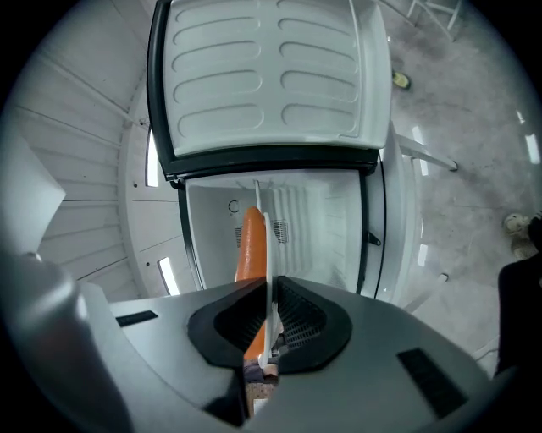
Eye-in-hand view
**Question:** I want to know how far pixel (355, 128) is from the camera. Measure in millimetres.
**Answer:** ~186 mm

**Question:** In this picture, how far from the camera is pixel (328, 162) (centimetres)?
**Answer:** ~24 cm

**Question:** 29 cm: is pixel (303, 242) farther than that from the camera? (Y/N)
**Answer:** Y

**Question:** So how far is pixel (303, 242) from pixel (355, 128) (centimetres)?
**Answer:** ~41 cm

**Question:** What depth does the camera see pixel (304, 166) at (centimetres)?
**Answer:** ~26 cm

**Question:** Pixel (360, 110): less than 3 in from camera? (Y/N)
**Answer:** N

